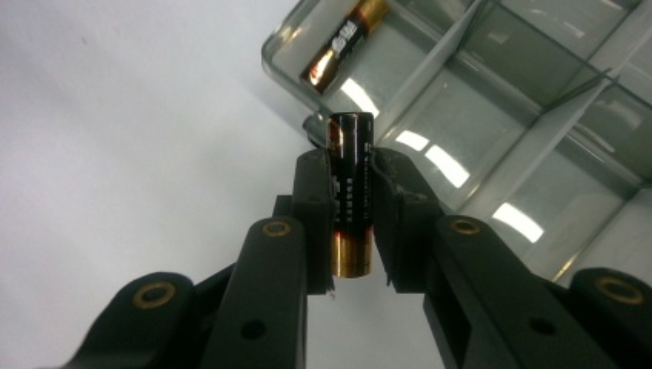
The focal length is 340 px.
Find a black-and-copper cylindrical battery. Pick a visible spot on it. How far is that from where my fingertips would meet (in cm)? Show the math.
Where the fingertips would meet: pixel (351, 203), depth ~ 11.2 cm
Black-and-copper cylindrical battery: pixel (349, 125), depth ~ 8.8 cm
Ahead = object depth - fingertip depth = 8.8 - 11.2 = -2.4 cm
Right of the fingertips ~ -0.2 cm
Down from the fingertips ~ -2.2 cm
Straight-line distance = sqrt(ahead**2 + right**2 + down**2) = sqrt((-2.4)**2 + (-0.2)**2 + (-2.2)**2) = 3.3 cm
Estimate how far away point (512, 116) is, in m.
0.15
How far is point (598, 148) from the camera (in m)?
0.14
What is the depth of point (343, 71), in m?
0.15
